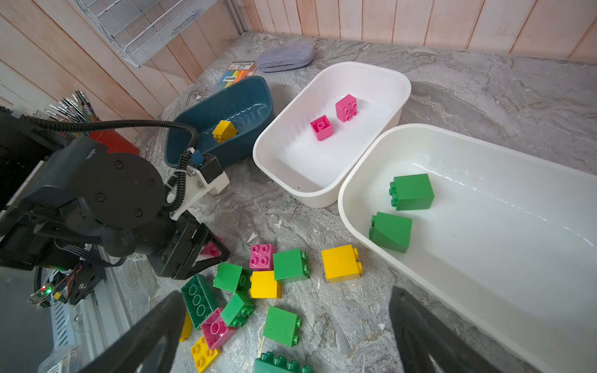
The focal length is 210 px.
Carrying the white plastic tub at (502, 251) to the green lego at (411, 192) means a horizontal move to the left in the frame.
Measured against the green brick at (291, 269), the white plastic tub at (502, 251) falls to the right in the image.
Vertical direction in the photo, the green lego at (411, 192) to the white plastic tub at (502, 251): down.
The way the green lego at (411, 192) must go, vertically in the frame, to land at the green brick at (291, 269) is down.
